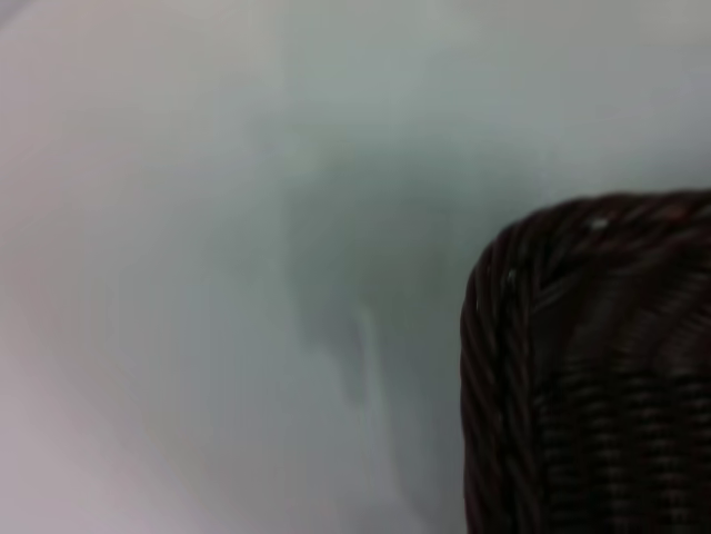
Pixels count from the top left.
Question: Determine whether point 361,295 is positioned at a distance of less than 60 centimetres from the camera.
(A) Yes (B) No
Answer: (A) Yes

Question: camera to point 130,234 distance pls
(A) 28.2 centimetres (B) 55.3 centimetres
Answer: (A) 28.2 centimetres

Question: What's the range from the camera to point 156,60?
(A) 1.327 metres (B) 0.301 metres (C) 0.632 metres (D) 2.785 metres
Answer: (B) 0.301 metres

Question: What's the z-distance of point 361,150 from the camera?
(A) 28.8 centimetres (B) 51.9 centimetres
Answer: (A) 28.8 centimetres

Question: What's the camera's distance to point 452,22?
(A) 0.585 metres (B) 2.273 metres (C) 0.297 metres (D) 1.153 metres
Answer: (C) 0.297 metres

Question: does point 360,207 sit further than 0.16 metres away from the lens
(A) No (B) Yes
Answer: (B) Yes

